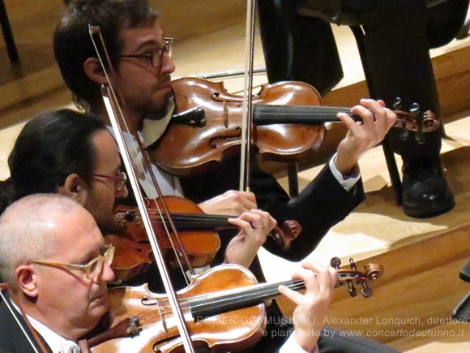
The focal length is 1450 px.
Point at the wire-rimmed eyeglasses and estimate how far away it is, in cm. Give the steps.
Pixel: (116, 178)
Edges: (92, 174), (125, 182)
Size in the image = √((125 − 92)² + (182 − 174)²) = 34 px
Actual size ≈ 6.6 cm
Depth = focal length × actual size / size in the image = 1450 × 6.6 / 34 = 281.5 cm
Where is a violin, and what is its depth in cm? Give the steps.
Pixel: (271, 122)
Edges: (164, 134), (431, 112)
Size in the image = √((431 − 164)² + (134 − 112)²) = 268 px
Actual size ≈ 57.9 cm
Depth = focal length × actual size / size in the image = 1450 × 57.9 / 268 = 313.3 cm
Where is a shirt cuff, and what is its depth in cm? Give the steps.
Pixel: (348, 178)
Edges: (330, 164), (355, 183)
Size in the image = √((355 − 330)² + (183 − 164)²) = 31 px
Actual size ≈ 6.8 cm
Depth = focal length × actual size / size in the image = 1450 × 6.8 / 31 = 318.1 cm
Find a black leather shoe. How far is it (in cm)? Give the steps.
Pixel: (425, 189)
Edges: (417, 160), (432, 216)
Size in the image = √((432 − 417)² + (216 − 160)²) = 58 px
Actual size ≈ 14.0 cm
Depth = focal length × actual size / size in the image = 1450 × 14.0 / 58 = 350.0 cm
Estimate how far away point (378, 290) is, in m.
3.417
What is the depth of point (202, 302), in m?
2.688
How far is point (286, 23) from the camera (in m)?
3.661
